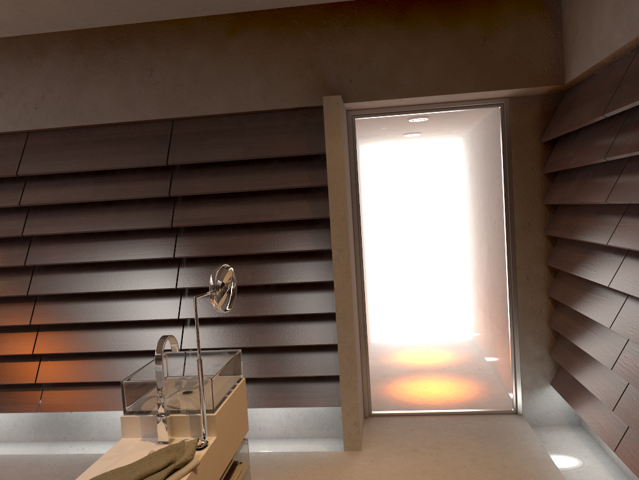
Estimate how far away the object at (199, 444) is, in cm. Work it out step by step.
Edges: (182, 439), (206, 446)
Real size ≈ 8.5 cm
Apparent size = √((206 − 182)² + (446 − 439)²) = 25 px
Focal length ≈ 550 px
Distance = focal length × real size ÷ apparent size = 550 × 8.5 ÷ 25 = 187.0 cm
